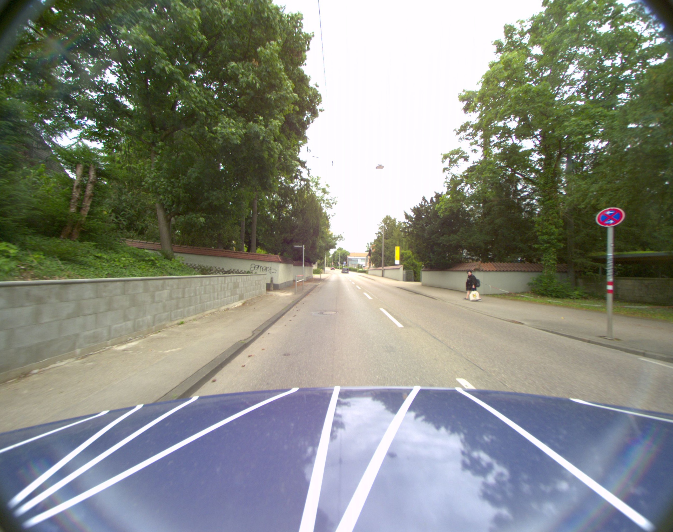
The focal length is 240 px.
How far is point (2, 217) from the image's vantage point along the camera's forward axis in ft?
14.4

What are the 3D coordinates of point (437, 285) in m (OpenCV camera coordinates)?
(8.40, 1.42, 19.85)

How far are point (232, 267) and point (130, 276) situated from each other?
811cm

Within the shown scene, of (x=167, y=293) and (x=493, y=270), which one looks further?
(x=493, y=270)

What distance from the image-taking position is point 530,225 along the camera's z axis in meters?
16.3

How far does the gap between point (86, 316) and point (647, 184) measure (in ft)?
48.8

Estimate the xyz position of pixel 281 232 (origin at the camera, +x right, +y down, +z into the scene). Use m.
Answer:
(-4.08, -2.64, 17.22)

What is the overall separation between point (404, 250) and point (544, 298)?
22875 mm

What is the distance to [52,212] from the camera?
18.6 ft

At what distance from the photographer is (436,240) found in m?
17.2

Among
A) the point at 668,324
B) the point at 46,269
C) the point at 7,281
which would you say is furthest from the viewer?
the point at 668,324

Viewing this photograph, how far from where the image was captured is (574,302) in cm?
1173

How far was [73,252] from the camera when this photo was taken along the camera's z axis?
17.8 ft

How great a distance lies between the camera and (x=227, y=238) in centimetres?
1767

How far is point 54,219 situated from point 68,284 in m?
2.26

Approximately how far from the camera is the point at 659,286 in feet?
35.3

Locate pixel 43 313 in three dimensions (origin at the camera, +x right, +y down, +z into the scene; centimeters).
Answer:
(-399, 60, 320)

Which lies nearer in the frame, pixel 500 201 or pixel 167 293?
pixel 167 293

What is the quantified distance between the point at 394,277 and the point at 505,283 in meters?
20.9

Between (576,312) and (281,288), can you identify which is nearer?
(576,312)

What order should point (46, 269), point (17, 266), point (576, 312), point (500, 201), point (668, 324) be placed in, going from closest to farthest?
point (17, 266), point (46, 269), point (668, 324), point (576, 312), point (500, 201)

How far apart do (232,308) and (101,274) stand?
12.5 ft

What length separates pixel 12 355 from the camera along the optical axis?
2.90m
